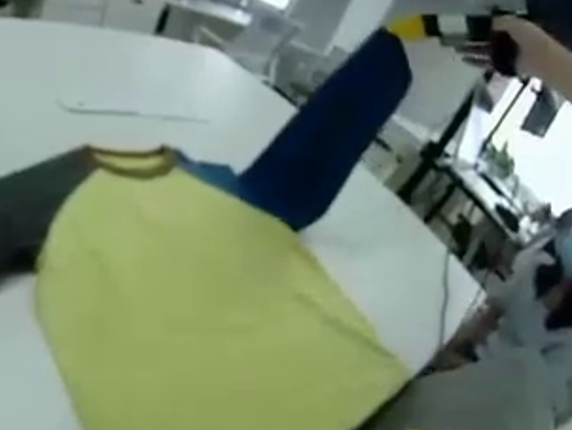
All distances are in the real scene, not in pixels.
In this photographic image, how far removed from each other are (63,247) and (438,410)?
435mm

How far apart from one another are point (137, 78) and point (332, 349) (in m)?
0.68

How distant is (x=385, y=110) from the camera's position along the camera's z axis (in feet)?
1.66

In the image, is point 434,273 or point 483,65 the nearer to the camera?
point 483,65

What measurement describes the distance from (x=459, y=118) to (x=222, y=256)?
0.94 meters

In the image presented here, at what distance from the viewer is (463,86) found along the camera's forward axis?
176.71 inches

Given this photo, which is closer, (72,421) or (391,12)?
(72,421)

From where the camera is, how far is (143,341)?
29.9cm

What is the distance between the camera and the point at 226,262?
17.36 inches

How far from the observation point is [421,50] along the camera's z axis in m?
4.76

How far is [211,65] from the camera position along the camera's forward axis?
117.0cm

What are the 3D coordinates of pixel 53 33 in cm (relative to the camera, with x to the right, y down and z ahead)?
(-55.7, -49.8, 83.8)

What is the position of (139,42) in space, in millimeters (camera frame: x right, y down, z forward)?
(-396, -519, 1048)

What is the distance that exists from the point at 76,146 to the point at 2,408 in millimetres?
371

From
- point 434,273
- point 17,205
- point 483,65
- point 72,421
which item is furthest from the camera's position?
point 434,273

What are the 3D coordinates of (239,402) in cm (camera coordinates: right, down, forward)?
(-3.3, 15.3, 30.4)

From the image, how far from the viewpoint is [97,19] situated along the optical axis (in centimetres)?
212.2

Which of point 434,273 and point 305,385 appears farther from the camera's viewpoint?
point 434,273

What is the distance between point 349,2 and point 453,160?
12.350ft

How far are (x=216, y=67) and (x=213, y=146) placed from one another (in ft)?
2.01

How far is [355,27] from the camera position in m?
4.30

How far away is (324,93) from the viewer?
50.3 centimetres

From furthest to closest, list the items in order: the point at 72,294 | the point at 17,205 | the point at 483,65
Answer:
1. the point at 483,65
2. the point at 17,205
3. the point at 72,294
